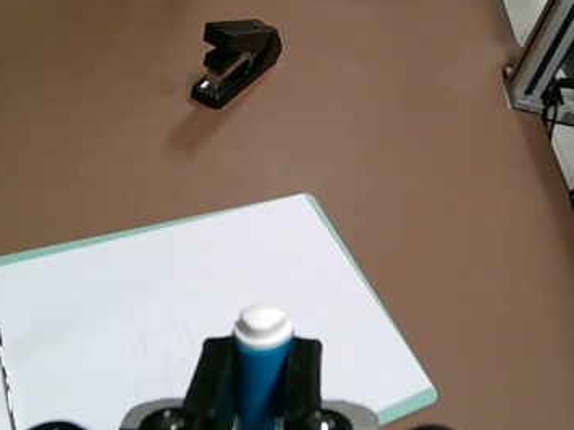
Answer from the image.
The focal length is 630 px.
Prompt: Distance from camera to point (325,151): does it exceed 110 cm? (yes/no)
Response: no

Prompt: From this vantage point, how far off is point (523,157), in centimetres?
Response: 71.5 cm

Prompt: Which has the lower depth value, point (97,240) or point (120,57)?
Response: point (97,240)

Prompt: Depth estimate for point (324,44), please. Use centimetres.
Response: 79.4 cm

